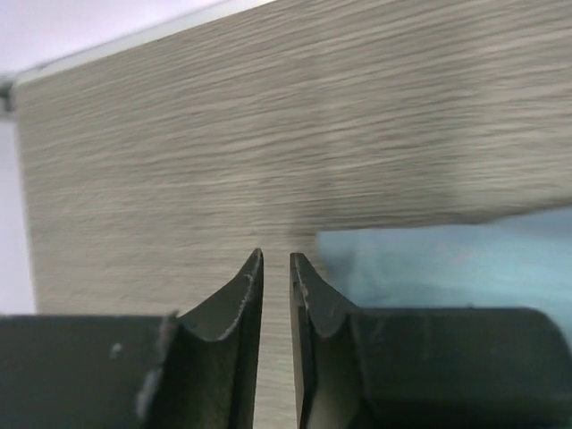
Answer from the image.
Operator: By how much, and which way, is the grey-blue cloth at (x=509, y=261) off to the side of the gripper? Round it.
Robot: Should be 9 cm to the right.
